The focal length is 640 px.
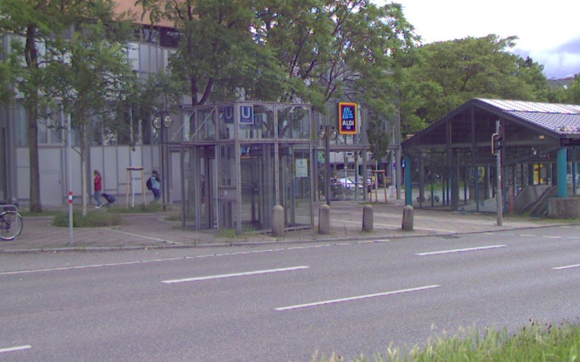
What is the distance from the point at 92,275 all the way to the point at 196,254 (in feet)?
10.9

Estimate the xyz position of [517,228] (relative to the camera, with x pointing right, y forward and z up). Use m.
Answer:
(6.48, 19.15, -1.30)

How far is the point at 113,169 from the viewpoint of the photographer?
96.2 feet

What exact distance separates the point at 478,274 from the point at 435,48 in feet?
90.7

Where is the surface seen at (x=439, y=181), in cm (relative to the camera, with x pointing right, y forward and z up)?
(708, 3157, 0)

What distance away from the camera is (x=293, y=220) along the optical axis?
1932cm

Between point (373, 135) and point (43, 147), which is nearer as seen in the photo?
point (43, 147)

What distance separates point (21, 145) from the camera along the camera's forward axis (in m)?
27.1

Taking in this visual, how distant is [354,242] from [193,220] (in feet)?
17.0

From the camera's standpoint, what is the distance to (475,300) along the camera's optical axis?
8.14 meters

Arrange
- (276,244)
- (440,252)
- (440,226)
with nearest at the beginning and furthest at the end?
1. (440,252)
2. (276,244)
3. (440,226)

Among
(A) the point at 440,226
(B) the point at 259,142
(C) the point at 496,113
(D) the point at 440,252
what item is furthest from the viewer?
(C) the point at 496,113

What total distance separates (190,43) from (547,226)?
13494 millimetres

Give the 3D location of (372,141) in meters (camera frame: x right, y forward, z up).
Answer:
(4.44, 35.45, 2.07)

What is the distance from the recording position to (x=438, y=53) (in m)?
39.9

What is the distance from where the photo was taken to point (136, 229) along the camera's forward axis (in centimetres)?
1730

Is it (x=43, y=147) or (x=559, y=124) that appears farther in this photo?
(x=43, y=147)

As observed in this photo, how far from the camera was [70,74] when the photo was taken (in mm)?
20056

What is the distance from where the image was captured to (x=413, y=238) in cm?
1654

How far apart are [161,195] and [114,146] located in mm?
4424

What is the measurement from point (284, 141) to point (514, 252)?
7793 mm

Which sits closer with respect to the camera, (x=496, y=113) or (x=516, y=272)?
(x=516, y=272)

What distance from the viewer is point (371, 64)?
28.1m
